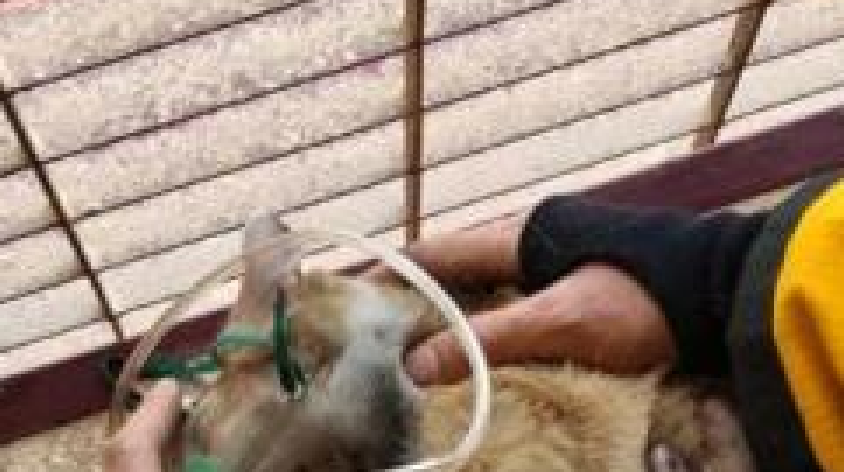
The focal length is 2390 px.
| sensor-to-surface at <376, 417> distance | 77.9cm |
| the surface at <40, 424> depth (from camera) | 74.9cm |
| depth reading for the clear oxygen mask | 75.7cm |
| lens-to-surface at <842, 393> distance | 54.8cm |
| direct distance the clear oxygen mask at pixel <292, 382>–the surface at <40, 424> | 8.0cm |
| the surface at <842, 393> → the surface at <173, 22> length | 21.4cm |
